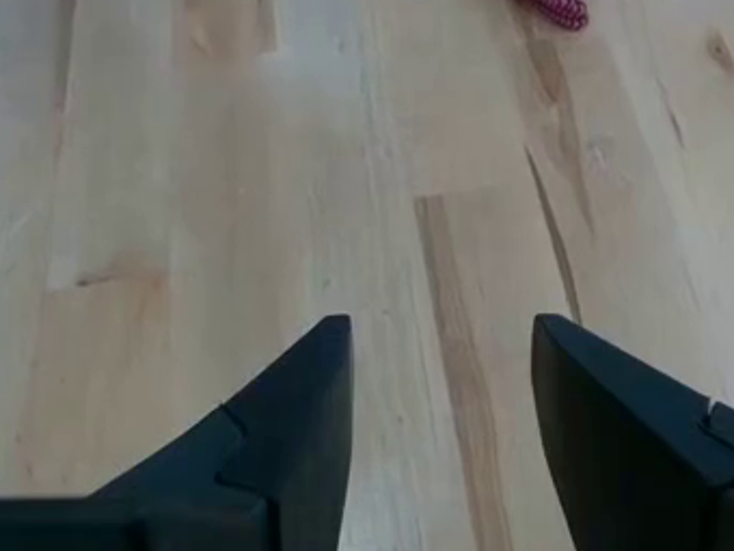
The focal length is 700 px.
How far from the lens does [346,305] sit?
0.236 metres

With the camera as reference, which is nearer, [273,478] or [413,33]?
[273,478]

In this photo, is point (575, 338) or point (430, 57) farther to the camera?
point (430, 57)

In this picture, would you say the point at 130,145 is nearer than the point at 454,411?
No

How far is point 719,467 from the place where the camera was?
0.065 m

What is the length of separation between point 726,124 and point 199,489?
251 millimetres

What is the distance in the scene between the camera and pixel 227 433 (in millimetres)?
71

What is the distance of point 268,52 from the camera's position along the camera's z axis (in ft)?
0.938

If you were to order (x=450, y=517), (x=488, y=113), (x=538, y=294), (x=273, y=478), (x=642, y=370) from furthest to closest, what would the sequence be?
1. (x=488, y=113)
2. (x=538, y=294)
3. (x=450, y=517)
4. (x=642, y=370)
5. (x=273, y=478)

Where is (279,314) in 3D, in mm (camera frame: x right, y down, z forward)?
(-29, 13, 237)

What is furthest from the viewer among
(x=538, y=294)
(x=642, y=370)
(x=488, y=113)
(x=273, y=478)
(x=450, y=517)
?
(x=488, y=113)

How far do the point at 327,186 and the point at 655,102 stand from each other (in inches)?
5.00

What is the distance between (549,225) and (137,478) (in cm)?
19.9

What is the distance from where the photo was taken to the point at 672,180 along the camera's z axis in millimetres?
244

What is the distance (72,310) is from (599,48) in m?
0.219

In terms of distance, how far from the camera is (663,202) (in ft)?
0.789

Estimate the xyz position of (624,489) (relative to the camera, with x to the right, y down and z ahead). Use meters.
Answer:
(0.030, 0.025, 0.082)

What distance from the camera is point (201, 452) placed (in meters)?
0.067

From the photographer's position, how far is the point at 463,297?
0.765 feet

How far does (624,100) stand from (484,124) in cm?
5.4

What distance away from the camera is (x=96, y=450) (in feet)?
0.735

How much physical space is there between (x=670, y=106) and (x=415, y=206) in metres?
0.104

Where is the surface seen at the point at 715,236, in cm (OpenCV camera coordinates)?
(11.8, -1.3, 23.3)
